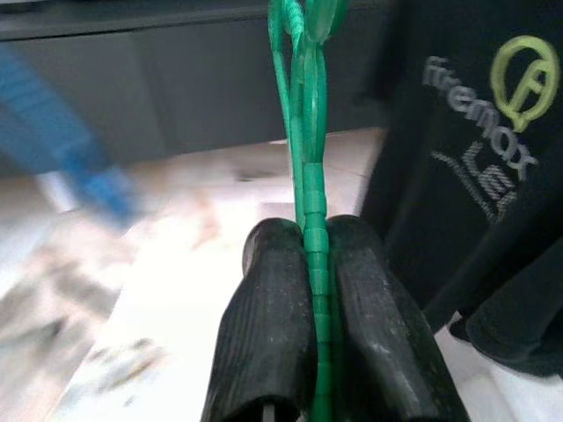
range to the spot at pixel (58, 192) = 100.1 centimetres
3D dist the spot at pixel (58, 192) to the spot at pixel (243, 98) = 60.6 centimetres
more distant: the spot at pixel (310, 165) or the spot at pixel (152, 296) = the spot at pixel (152, 296)
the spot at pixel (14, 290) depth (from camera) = 88.8 centimetres
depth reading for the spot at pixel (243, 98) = 83.2 centimetres
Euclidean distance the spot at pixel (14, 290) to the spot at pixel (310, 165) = 107.1 centimetres
